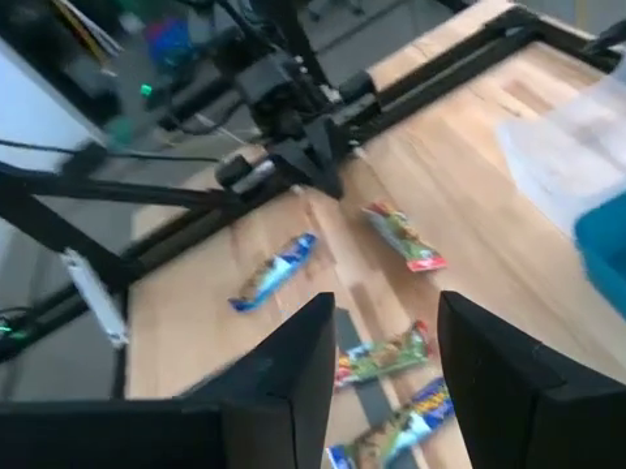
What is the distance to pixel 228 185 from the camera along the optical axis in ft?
1.460

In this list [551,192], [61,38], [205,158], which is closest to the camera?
[551,192]

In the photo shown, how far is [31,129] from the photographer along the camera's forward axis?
9.237ft

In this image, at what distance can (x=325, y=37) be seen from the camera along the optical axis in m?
2.853

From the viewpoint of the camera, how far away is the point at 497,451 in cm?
6.9

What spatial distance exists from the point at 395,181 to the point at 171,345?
367mm

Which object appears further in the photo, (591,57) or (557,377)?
(591,57)

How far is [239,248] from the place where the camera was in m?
0.627

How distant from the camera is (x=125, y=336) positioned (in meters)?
0.626

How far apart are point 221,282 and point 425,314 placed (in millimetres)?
301

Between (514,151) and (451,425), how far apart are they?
0.326m

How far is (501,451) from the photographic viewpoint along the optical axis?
0.068 meters

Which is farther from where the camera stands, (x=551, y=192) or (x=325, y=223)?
(x=325, y=223)

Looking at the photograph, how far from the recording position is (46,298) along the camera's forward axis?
75.2 centimetres

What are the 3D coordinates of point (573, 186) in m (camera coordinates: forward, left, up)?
(0.426, -0.276, 0.051)

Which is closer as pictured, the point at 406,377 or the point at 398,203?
the point at 406,377

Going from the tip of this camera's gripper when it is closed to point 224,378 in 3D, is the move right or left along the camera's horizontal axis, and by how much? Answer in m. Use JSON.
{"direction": "left", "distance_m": 0.032}

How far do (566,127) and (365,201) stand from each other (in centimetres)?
25.8

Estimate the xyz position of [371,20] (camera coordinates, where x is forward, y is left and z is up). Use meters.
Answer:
(2.702, -0.378, 1.384)

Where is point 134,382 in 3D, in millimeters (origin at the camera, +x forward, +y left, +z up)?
(561, 228, -191)

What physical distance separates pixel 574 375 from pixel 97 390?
0.642 m

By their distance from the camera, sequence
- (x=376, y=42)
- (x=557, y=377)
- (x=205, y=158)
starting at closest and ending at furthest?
1. (x=557, y=377)
2. (x=205, y=158)
3. (x=376, y=42)

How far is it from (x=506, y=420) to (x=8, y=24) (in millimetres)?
3384

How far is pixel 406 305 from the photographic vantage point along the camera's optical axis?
441 mm

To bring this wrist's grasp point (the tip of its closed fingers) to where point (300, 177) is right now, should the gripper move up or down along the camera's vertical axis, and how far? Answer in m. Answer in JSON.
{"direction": "up", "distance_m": 0.076}

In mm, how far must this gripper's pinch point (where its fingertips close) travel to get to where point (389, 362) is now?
316

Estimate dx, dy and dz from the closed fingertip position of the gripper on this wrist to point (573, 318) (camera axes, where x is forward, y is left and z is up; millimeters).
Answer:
(244, -209, -55)
